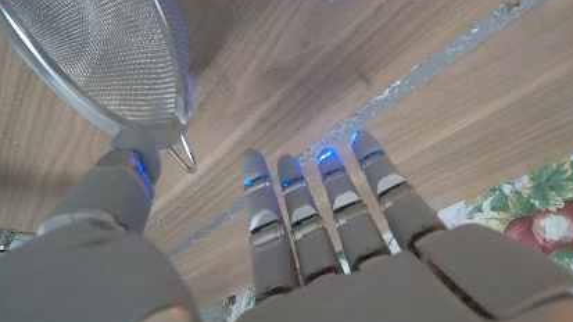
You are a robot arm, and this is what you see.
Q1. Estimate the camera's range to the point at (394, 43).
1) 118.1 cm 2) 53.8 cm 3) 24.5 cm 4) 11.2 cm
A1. 3) 24.5 cm

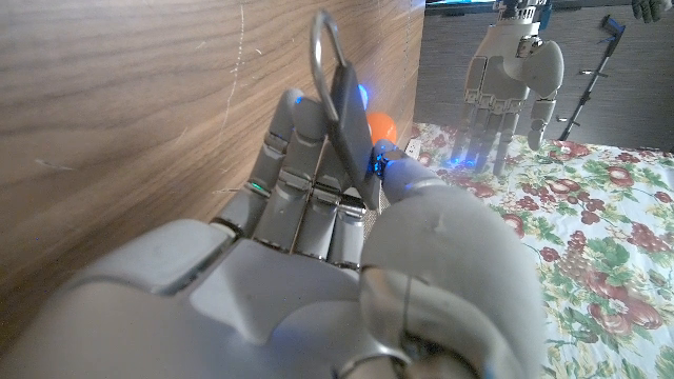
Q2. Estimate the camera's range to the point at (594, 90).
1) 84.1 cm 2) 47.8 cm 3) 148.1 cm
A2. 3) 148.1 cm

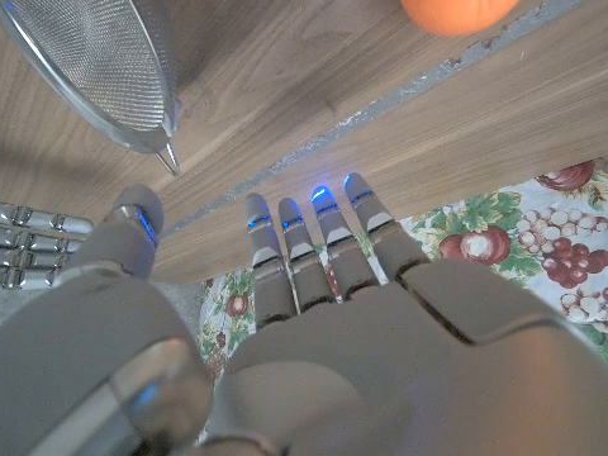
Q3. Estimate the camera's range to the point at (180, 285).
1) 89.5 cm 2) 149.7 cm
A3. 1) 89.5 cm

